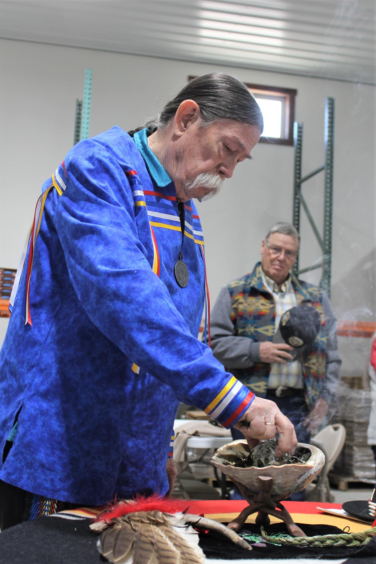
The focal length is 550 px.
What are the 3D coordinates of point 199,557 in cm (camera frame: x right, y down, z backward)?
(2, 39, -78)

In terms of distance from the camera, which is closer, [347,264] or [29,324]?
[29,324]

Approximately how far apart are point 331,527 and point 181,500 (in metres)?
0.30

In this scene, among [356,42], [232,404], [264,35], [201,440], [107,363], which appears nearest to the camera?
[232,404]

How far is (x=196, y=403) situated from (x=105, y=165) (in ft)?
1.47

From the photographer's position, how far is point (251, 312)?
110 inches

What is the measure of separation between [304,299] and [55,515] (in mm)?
2105

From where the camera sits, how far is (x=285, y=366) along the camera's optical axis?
2.59 meters

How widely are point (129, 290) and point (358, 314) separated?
3.65 meters

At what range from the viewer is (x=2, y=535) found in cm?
82

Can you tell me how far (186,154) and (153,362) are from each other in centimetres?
53

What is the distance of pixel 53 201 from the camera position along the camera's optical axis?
1.06 metres

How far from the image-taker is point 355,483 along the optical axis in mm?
5289

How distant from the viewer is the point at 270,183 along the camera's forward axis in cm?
623

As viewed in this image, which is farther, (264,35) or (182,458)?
(264,35)

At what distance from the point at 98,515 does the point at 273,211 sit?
5.54 m

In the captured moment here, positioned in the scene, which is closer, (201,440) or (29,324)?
(29,324)

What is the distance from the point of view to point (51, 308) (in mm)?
1017

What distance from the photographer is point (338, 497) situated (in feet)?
15.6

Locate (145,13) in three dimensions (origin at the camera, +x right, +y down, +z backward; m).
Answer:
(-0.40, -2.55, -5.20)

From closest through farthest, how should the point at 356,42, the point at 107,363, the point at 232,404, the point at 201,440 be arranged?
the point at 232,404 < the point at 107,363 < the point at 201,440 < the point at 356,42

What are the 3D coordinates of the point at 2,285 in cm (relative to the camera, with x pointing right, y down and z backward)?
(-184, 4, -543)

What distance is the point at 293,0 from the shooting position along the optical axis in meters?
4.81
